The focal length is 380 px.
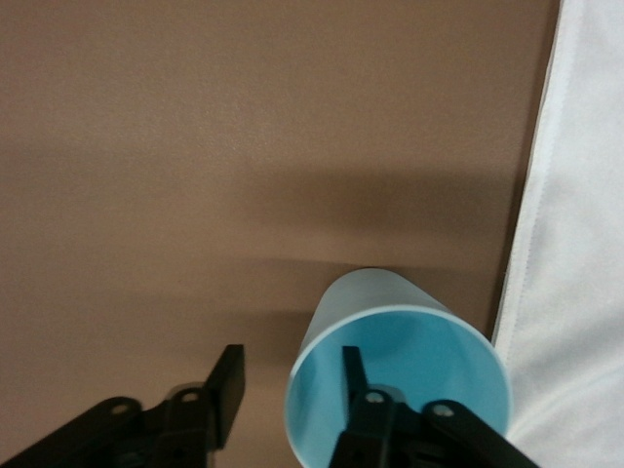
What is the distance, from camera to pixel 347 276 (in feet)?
0.646

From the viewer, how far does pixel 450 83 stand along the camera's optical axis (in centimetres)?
18.6

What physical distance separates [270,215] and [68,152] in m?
0.110

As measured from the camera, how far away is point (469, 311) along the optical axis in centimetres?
20.7

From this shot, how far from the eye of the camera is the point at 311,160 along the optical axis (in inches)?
7.63

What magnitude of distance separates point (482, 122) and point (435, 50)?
0.042 m

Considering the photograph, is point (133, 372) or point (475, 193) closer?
point (475, 193)

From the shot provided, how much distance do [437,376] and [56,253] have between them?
209 mm

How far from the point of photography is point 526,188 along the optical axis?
0.194m

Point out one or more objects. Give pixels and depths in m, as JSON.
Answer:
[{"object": "cup", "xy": [389, 322], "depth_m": 0.210}]

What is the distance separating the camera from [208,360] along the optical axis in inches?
8.49

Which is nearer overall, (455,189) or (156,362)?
(455,189)

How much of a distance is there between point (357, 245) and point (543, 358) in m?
0.124

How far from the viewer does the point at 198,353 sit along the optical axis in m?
0.215

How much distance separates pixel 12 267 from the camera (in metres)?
0.207

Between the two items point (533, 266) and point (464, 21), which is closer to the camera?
point (464, 21)

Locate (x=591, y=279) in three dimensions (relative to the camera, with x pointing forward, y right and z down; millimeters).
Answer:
(202, 149, 22)

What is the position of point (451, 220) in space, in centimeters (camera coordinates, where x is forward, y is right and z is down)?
(19.8, 7.2, -0.9)
